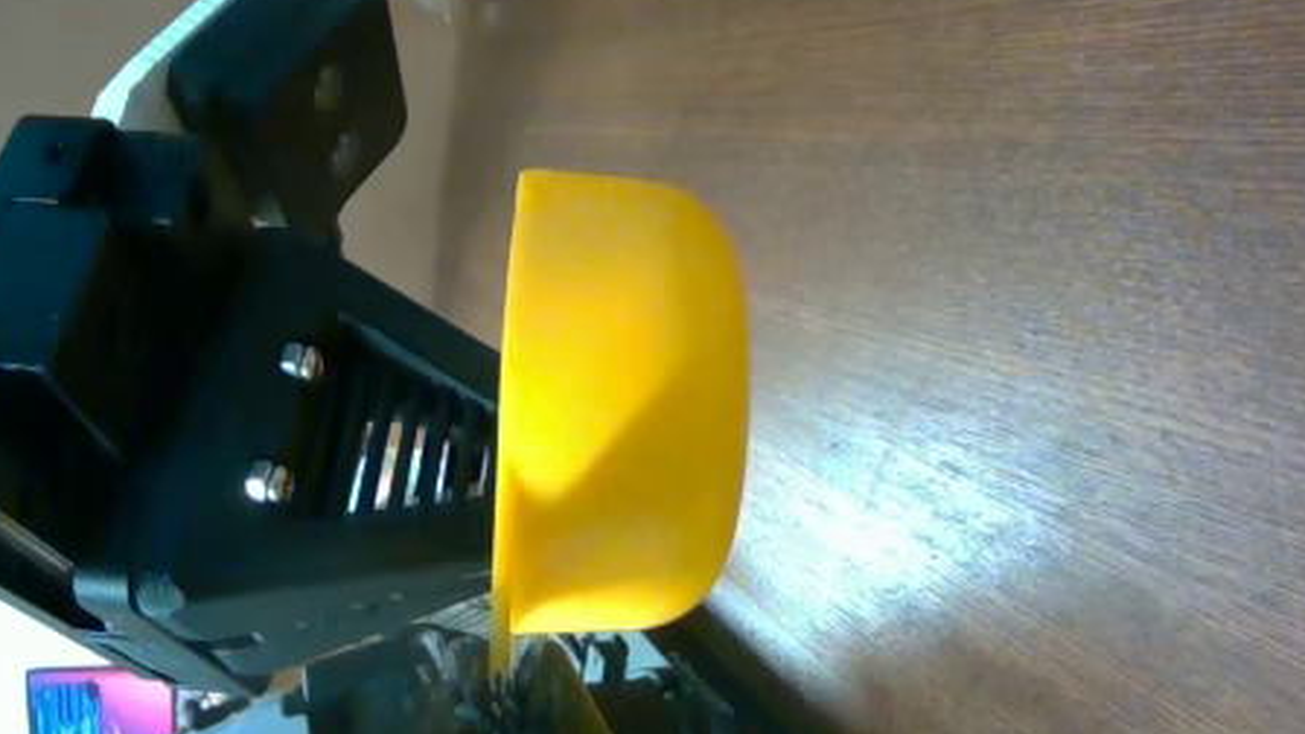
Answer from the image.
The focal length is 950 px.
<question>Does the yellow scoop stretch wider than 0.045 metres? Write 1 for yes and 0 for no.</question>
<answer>0</answer>
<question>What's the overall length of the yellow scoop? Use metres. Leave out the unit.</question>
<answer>0.052</answer>
